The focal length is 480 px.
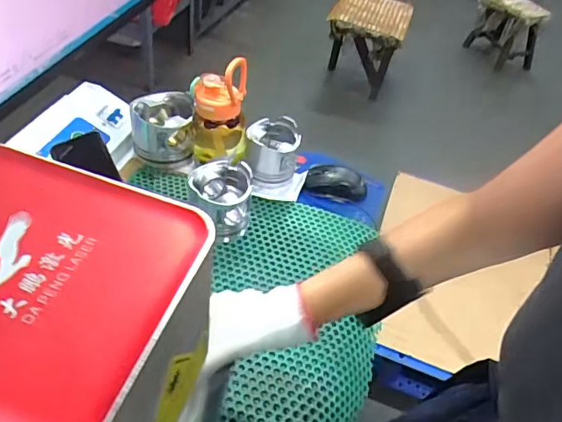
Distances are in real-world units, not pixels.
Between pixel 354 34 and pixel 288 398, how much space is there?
221.0 cm

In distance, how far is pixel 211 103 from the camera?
74.8 centimetres

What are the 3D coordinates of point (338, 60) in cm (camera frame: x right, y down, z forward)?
(33.3, -87.9, 279.7)

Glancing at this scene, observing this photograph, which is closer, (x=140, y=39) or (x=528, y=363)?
(x=528, y=363)

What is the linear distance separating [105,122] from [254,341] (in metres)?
0.60

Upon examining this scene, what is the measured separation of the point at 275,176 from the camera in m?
0.84

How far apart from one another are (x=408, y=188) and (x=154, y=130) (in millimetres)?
1204

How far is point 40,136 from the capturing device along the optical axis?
948mm

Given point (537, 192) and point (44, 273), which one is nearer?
point (44, 273)

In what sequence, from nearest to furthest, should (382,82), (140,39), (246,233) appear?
(246,233) → (140,39) → (382,82)

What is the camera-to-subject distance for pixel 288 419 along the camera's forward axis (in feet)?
1.78

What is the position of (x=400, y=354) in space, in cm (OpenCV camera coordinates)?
(33.1, 39.8, 133.2)

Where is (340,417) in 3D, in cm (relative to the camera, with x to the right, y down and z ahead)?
(7.2, 25.1, 58.1)

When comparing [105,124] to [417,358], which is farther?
[417,358]

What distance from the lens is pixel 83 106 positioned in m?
0.91

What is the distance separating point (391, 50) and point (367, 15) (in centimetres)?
25.5

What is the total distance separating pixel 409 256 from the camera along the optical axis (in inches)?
17.26

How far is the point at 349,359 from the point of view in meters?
0.63

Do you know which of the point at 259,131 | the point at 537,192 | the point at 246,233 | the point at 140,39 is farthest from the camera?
the point at 140,39

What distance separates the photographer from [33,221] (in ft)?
0.60

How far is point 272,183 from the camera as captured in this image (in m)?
0.85

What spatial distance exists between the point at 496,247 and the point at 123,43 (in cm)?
230.3

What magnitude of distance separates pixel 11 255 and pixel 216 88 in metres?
0.62
